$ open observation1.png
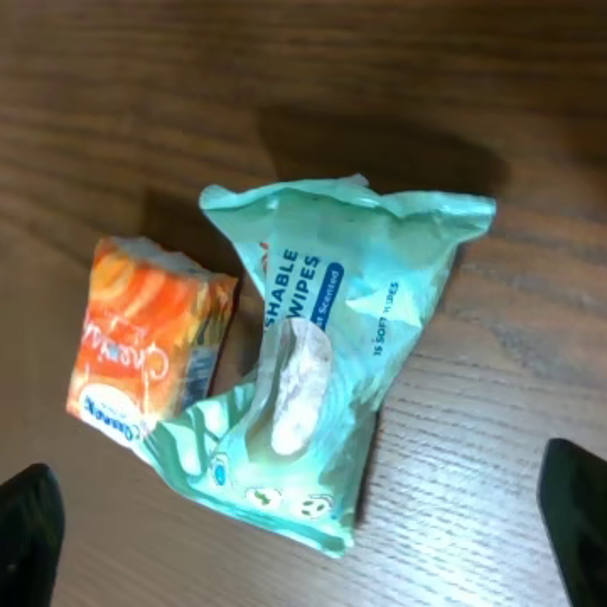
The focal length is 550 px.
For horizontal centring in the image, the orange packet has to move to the right.
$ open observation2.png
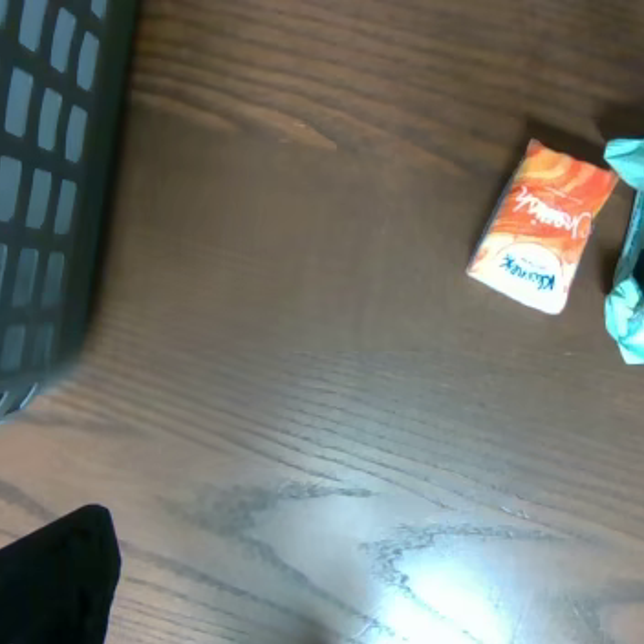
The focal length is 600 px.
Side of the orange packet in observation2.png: right.
